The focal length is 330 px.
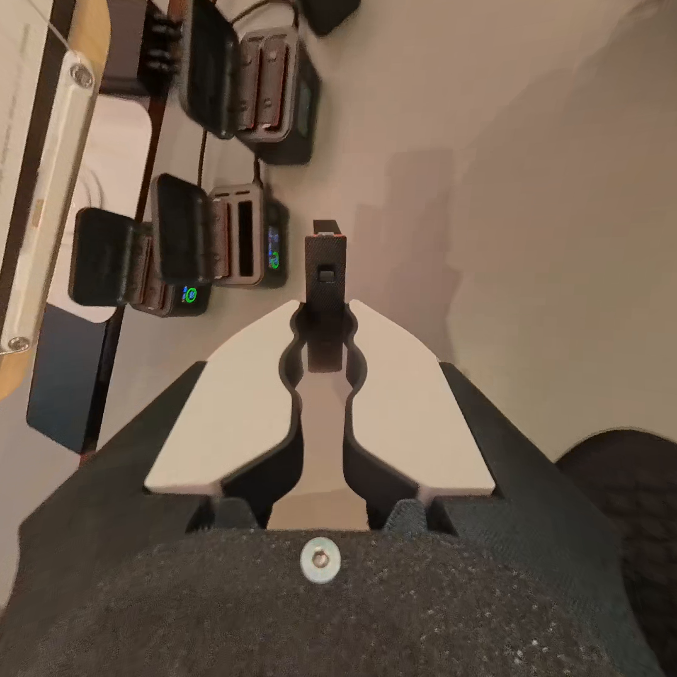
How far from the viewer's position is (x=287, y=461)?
7.1cm

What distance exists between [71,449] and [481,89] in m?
0.534

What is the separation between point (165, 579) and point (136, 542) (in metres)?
0.011

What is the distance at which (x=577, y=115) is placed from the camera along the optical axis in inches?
8.91

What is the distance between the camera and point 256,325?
4.27 inches

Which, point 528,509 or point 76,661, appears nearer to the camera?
point 76,661

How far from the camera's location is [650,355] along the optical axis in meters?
0.230

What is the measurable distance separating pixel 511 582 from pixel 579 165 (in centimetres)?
27.3

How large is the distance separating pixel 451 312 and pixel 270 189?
0.611 feet

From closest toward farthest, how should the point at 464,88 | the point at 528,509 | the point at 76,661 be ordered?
the point at 76,661 < the point at 528,509 < the point at 464,88

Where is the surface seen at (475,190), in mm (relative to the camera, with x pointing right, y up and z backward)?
(100, 110, -247)

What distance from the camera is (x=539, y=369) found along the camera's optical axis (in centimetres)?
24.8

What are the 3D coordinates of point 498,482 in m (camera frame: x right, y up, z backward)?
(0.031, -0.028, -0.067)

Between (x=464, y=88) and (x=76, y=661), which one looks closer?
(x=76, y=661)

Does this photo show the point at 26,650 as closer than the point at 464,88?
Yes

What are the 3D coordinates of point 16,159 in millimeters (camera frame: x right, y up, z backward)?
(-210, 117, -206)

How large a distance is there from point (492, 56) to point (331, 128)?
0.404 ft

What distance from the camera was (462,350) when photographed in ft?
0.856

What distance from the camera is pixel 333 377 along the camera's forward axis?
0.951 ft

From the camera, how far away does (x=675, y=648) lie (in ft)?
0.743

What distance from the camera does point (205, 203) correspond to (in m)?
0.251

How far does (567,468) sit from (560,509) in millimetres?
221

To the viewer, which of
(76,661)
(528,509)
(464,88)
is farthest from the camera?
(464,88)
